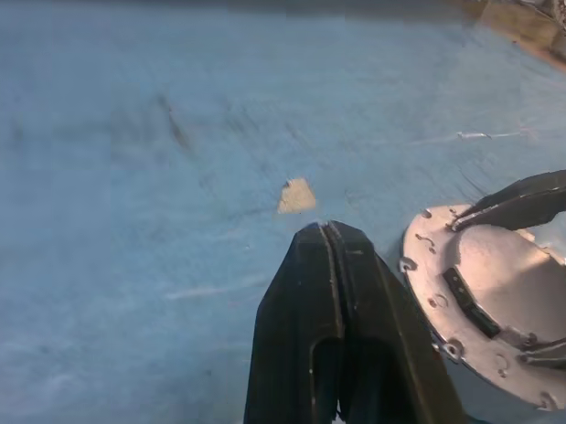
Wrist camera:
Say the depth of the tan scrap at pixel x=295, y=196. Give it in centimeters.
21.8 cm
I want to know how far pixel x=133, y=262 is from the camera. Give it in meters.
0.164 m
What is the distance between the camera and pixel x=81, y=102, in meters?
0.234 m
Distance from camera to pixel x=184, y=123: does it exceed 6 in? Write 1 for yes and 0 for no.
1
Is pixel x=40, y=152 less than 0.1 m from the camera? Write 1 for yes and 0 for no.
0
